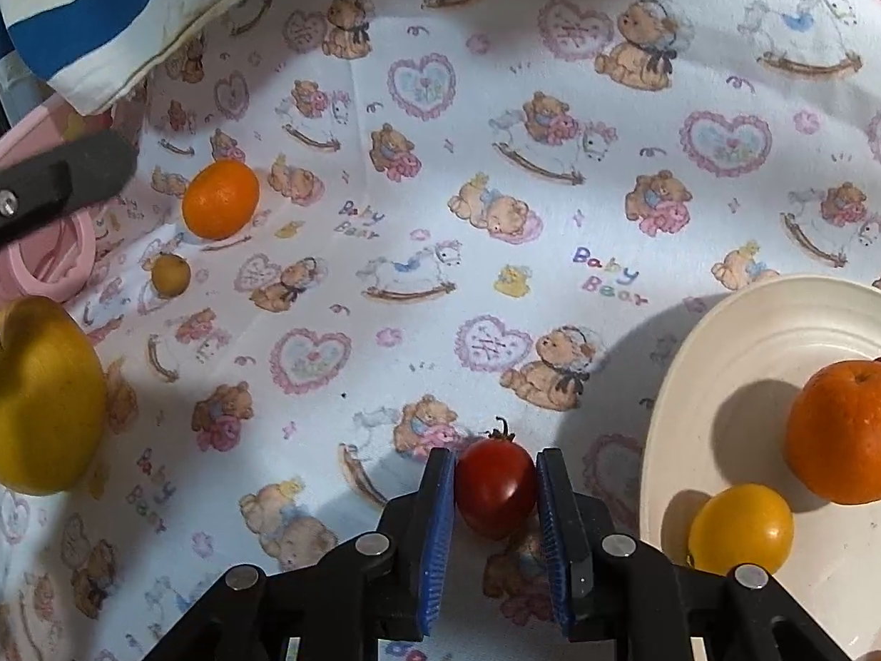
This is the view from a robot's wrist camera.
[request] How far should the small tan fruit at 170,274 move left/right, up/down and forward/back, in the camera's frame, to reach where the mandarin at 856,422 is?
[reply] Right 27.3 centimeters / down 6.0 centimeters / back 9.5 centimeters
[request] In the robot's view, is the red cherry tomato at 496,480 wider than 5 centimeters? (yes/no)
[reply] No
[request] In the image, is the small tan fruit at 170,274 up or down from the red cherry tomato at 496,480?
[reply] Up
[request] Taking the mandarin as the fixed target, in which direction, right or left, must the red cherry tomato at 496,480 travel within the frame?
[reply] Right
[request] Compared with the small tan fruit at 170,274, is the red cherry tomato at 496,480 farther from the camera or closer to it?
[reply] Closer
